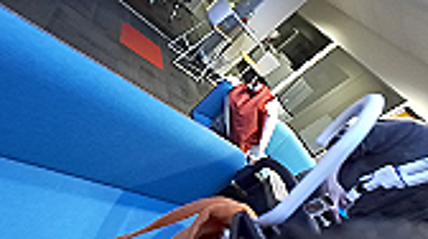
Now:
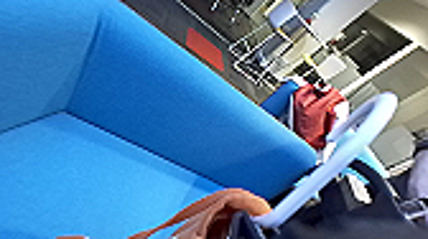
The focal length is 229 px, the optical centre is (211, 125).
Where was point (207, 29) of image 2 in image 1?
[145, 24]
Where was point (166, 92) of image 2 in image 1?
[71, 108]
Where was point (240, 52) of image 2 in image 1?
[182, 49]
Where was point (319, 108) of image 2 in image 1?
[252, 106]
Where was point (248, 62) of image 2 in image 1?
[189, 59]
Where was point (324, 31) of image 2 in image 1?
[260, 29]
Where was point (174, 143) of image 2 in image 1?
[90, 161]
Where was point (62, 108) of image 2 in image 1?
out of view
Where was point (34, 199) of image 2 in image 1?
out of view
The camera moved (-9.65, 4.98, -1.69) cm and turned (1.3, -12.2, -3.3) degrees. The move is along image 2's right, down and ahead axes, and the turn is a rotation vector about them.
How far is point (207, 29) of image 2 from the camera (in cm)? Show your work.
Match in image 1: (145, 24)
Lens distortion: small
Corrected for the turn = (145, 24) rotated by (-1.3, 12.2, 3.3) degrees = (201, 31)
Disparity in x = 201 - 207 = -6 px, too small to triangulate
Depth ≈ 369.6 cm
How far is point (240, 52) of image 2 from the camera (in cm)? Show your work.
Match in image 1: (182, 49)
Lens distortion: small
Corrected for the turn = (182, 49) rotated by (-1.3, 12.2, 3.3) degrees = (235, 55)
Disparity in x = 235 - 240 = -5 px, too small to triangulate
Depth ≈ 412.4 cm
